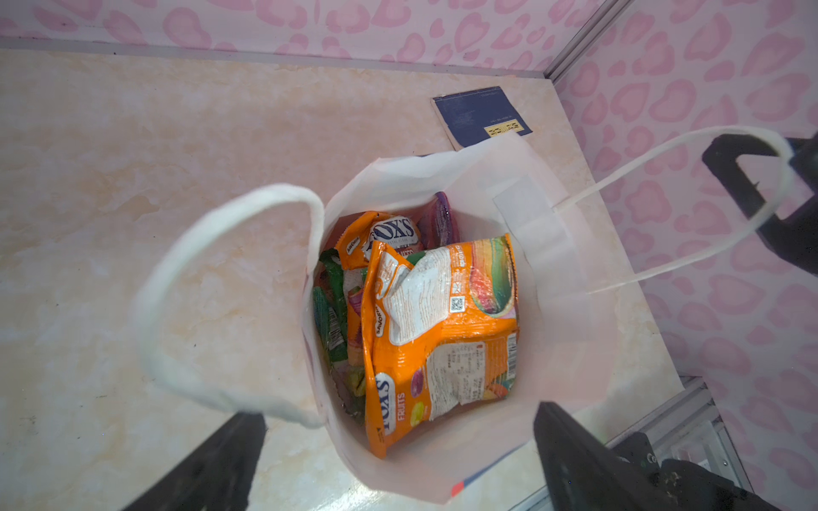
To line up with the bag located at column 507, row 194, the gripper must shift right.
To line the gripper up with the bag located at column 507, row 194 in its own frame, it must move 2 cm up.
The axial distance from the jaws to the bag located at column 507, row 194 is 18 cm.
